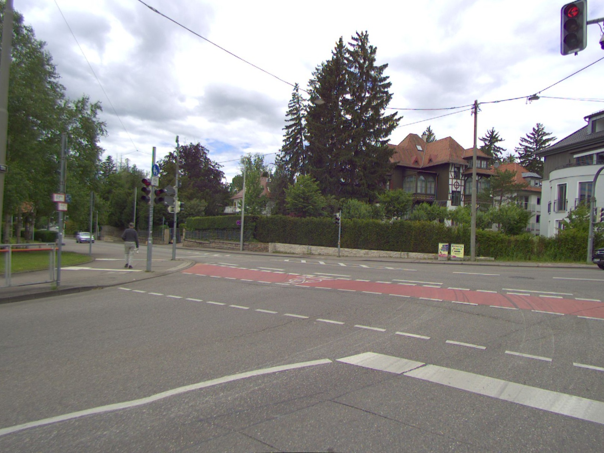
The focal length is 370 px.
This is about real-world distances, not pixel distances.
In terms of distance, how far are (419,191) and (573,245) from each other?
28825 mm

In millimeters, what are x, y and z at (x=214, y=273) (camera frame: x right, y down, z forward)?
(-2909, 1498, 12368)

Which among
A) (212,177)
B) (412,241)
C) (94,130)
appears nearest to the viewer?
(94,130)

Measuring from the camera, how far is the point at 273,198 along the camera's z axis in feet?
230

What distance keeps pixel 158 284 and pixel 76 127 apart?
15.6m

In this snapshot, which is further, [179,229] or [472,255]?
[179,229]

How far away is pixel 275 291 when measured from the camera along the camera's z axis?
8.79 meters

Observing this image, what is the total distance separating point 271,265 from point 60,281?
7.31m

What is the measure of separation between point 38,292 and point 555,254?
26842 millimetres

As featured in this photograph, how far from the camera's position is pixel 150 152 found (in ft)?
43.0

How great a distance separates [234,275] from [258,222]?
2285 cm

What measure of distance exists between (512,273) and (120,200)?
6330 centimetres

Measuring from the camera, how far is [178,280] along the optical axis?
1089cm

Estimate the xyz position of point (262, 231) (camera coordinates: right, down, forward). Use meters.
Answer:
(-3.57, 0.42, 34.14)

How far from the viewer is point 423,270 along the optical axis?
13783mm

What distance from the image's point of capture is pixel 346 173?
4161 cm

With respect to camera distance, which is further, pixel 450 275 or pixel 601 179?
pixel 601 179

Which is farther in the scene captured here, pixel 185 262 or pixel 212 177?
pixel 212 177

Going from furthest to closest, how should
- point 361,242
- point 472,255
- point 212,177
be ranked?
point 212,177 > point 361,242 > point 472,255

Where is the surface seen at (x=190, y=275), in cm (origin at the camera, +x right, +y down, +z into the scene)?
(-350, 148, 1168)

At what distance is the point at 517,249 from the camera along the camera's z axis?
24312 millimetres

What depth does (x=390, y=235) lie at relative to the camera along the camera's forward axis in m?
27.8

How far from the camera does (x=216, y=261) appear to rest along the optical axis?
55.9 ft
